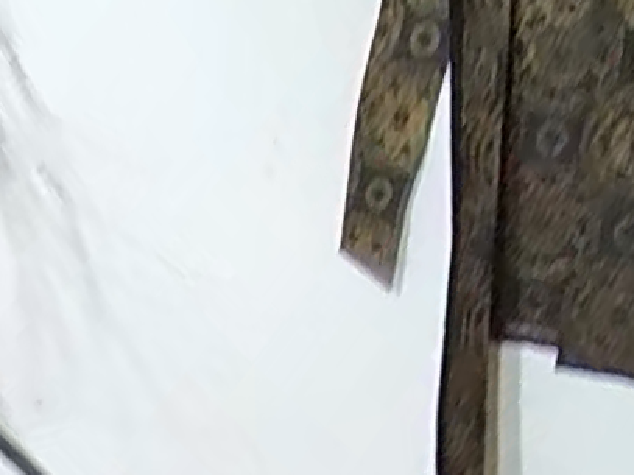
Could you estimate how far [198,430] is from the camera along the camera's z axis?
0.69 m

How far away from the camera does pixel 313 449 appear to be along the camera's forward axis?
65.1 cm

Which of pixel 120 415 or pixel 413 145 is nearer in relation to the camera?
pixel 413 145

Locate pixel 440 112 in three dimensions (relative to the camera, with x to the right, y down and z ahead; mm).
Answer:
(71, -72, 578)

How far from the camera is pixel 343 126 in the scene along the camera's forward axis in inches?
24.17

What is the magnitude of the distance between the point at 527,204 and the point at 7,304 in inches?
15.05

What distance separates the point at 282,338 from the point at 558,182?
0.672 feet

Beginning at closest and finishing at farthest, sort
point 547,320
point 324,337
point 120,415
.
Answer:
point 547,320, point 324,337, point 120,415

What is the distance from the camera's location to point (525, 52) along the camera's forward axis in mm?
565

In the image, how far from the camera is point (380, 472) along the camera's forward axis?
0.63 metres

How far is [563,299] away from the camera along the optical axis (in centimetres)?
56.6

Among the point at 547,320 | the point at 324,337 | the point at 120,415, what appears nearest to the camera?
the point at 547,320

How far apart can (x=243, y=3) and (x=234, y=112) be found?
0.231 feet

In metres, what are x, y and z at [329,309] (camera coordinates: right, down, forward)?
(0.008, 0.045, 0.628)

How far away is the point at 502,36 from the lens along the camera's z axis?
562 mm

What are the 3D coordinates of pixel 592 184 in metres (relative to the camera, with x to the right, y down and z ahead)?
(0.155, -0.030, 0.557)

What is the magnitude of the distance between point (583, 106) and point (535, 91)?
2.9cm

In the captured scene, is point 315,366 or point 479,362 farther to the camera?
point 315,366

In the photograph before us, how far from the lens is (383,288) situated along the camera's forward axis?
2.005 feet

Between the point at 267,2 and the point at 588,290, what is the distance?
10.67 inches

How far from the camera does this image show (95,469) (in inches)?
28.63

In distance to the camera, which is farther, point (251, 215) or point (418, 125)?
point (251, 215)

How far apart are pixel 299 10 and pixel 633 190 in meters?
0.23
